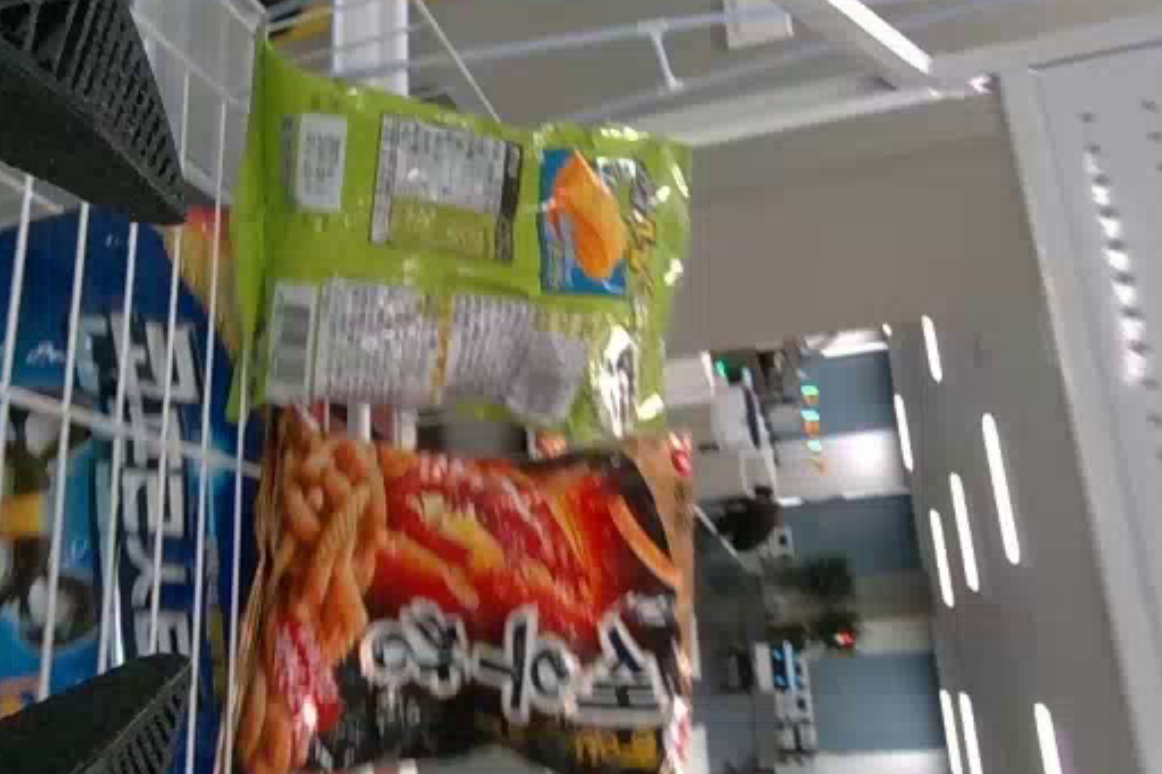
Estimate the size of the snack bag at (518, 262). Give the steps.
Real size ~ 20.6 cm
Edges: (235, 220), (672, 286)
Size in the image = sqrt((672 - 235)**2 + (286 - 220)**2) = 442 px
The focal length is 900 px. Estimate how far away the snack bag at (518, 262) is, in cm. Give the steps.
Depth = focal length * real size / size in the image = 900 * 20.6 / 442 = 41.9 cm
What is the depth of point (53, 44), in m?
0.117
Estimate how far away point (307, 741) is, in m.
0.355
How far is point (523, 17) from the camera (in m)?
1.851
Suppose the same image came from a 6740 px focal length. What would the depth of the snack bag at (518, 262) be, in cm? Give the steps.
Depth = focal length * real size / size in the image = 6740 * 20.6 / 442 = 314.1 cm
